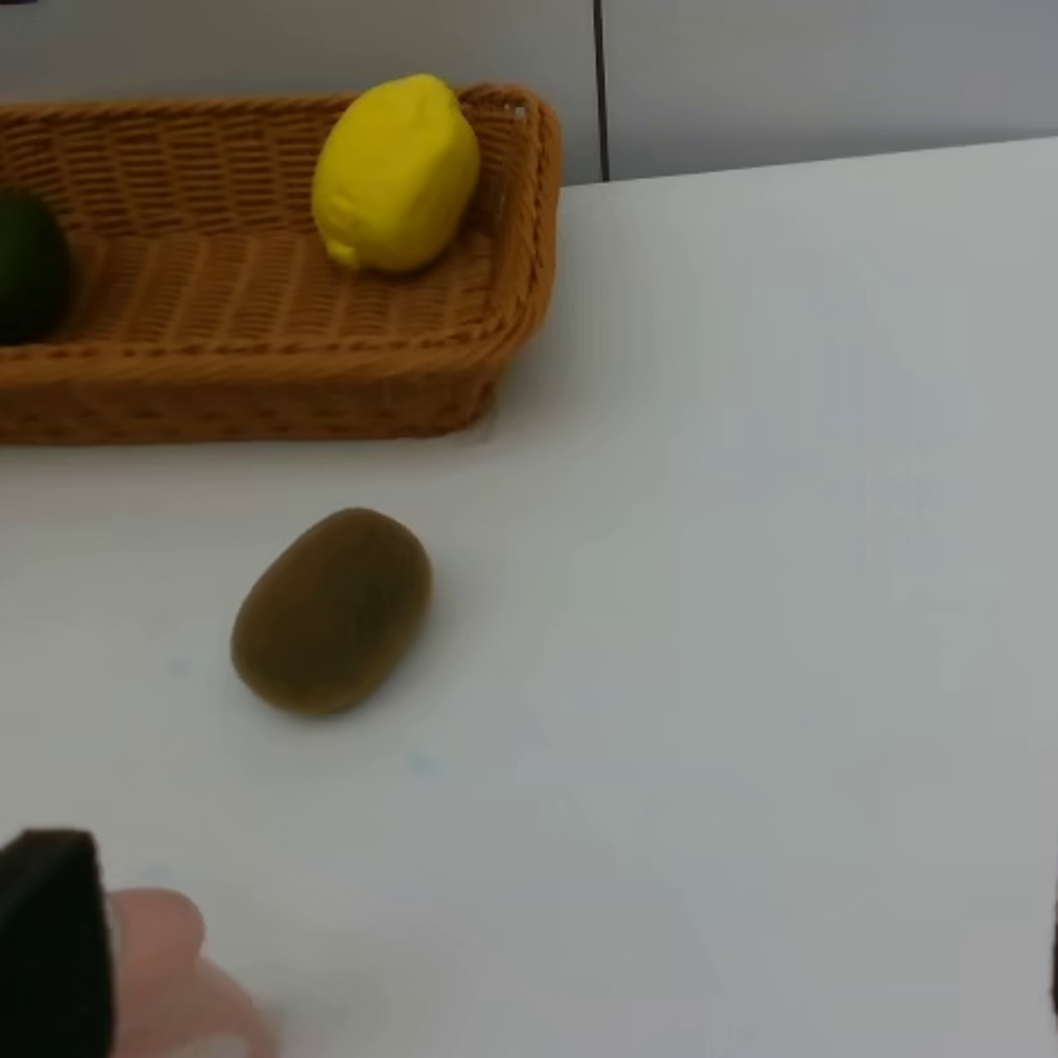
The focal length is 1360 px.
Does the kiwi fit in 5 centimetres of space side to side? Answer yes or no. no
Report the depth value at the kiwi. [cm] 45.5
